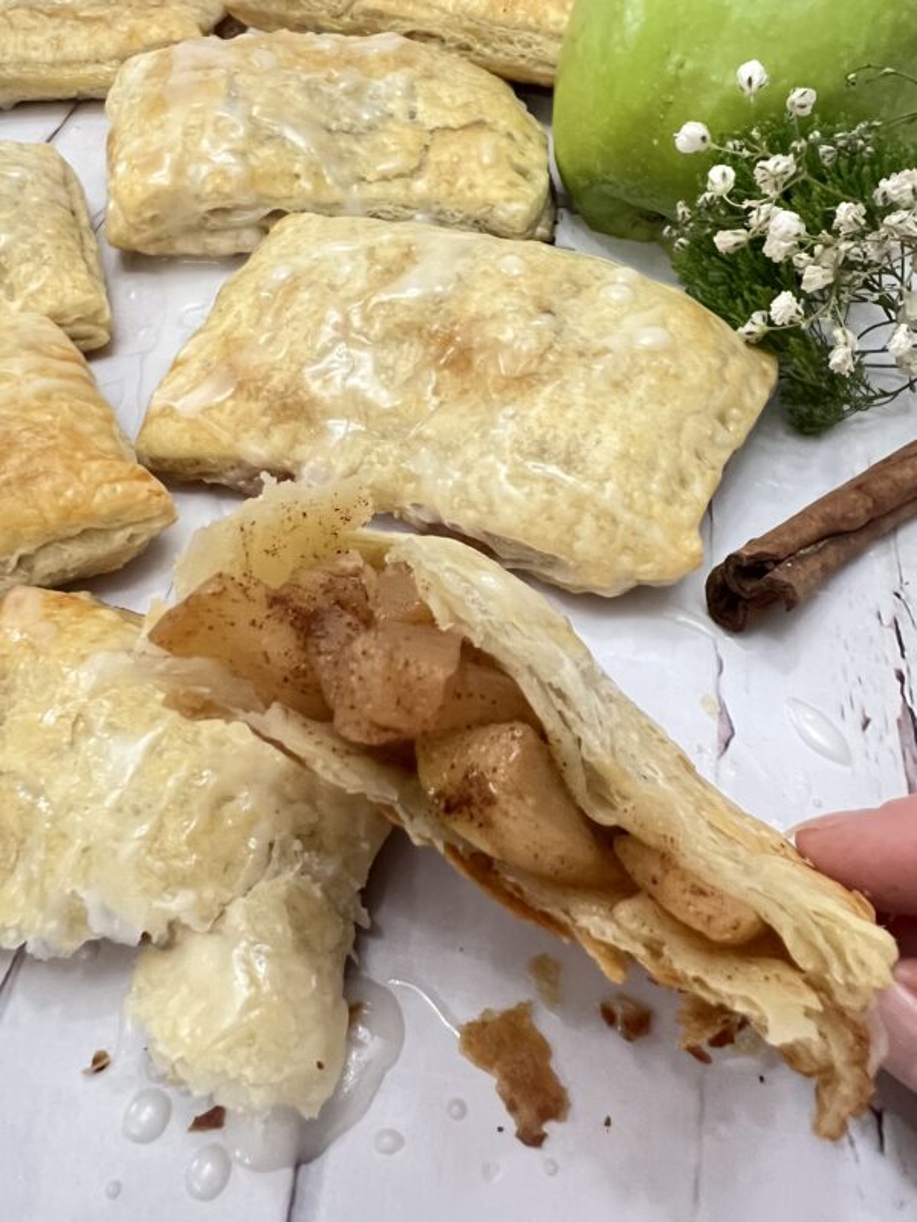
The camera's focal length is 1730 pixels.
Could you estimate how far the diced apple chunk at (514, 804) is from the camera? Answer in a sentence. From the lens, the diced apple chunk at (514, 804) is about 8.5 in away.
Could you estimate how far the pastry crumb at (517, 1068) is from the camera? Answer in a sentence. From the lens, the pastry crumb at (517, 1068) is about 9.6 in away.
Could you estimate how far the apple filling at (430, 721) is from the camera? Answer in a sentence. From the lens, the apple filling at (430, 721) is about 8.7 in away.
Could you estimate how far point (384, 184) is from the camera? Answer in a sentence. From the lens, point (384, 184) is about 14.3 in away.
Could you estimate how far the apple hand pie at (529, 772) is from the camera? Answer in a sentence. From the lens, the apple hand pie at (529, 772) is about 8.6 in away.
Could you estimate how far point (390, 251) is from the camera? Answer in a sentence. From the lens, point (390, 251) is about 12.8 in away.
